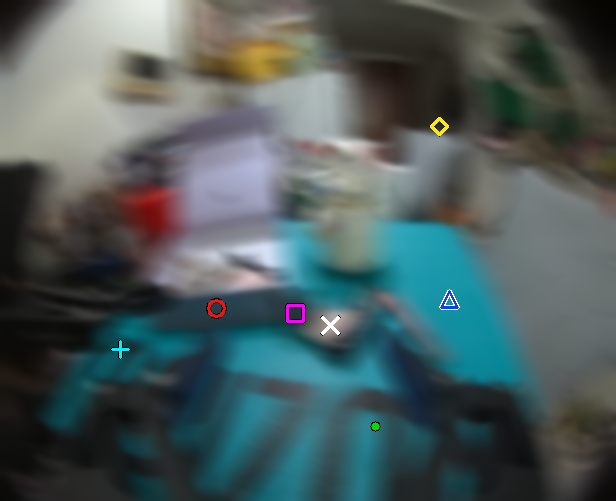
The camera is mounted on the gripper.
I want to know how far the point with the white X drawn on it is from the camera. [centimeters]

25.3 cm.

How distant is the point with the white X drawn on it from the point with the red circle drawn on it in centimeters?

14.5 cm.

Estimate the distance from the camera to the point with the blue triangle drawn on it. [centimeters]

29.4 cm.

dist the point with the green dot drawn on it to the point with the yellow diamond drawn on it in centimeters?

339.0 cm.

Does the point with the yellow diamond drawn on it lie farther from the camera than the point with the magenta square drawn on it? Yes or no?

Yes.

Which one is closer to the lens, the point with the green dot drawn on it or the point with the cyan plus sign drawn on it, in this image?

The point with the green dot drawn on it.

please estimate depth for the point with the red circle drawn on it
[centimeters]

28.5 cm.

